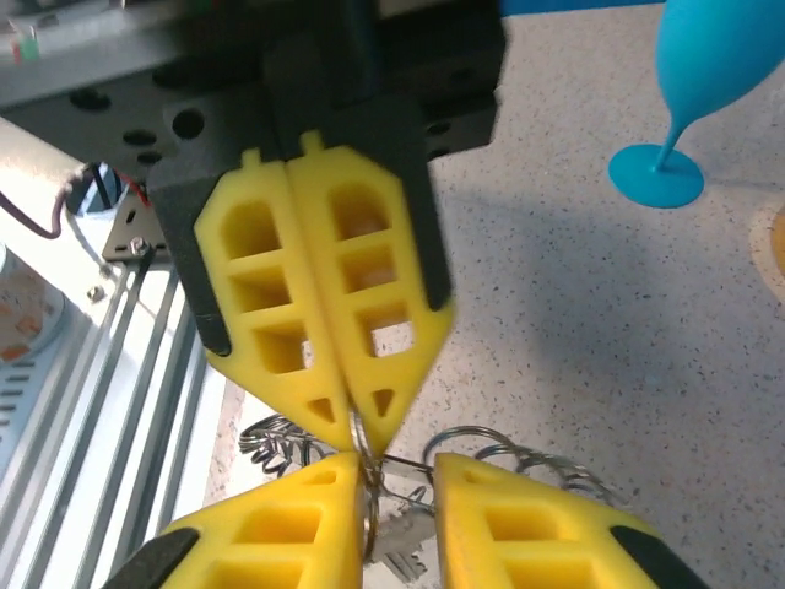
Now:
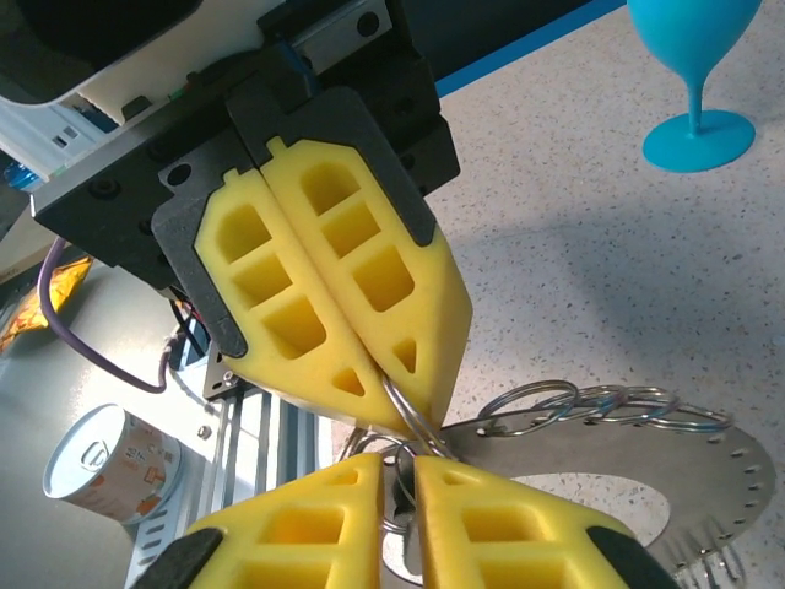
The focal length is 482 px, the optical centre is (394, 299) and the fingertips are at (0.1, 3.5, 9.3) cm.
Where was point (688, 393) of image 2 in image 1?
[566, 400]
